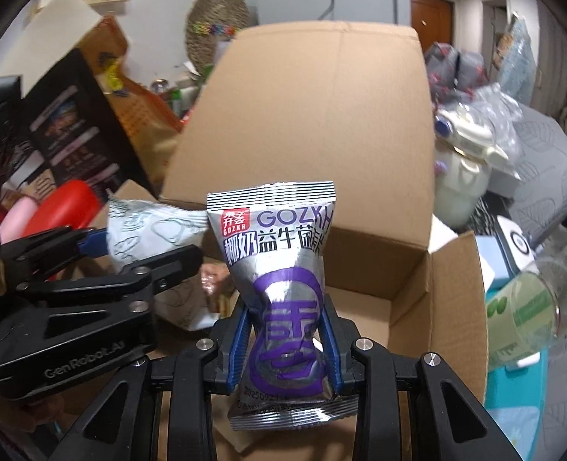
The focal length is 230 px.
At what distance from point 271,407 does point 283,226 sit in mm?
79

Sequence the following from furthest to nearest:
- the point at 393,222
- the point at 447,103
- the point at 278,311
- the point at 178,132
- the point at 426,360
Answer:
1. the point at 447,103
2. the point at 178,132
3. the point at 393,222
4. the point at 278,311
5. the point at 426,360

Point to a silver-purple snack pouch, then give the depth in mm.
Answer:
(280, 268), 94 mm

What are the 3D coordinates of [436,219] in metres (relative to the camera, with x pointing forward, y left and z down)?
(0.195, -0.153, -0.013)

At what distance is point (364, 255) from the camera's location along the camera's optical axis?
6.34 inches

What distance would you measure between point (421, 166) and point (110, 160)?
0.284m

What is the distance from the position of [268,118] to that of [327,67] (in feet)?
0.256

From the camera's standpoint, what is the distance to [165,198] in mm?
195

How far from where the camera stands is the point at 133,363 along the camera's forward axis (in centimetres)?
5.9

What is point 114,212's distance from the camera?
0.121 metres

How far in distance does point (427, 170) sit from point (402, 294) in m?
0.103

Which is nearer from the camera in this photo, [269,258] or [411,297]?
[269,258]

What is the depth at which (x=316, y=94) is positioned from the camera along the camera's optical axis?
17.1 cm

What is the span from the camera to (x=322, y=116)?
16.7 cm

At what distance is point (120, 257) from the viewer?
11.3 cm

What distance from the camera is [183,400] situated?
47 millimetres

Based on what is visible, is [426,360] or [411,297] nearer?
[426,360]

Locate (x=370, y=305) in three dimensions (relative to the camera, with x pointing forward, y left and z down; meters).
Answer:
(0.199, -0.082, 0.070)
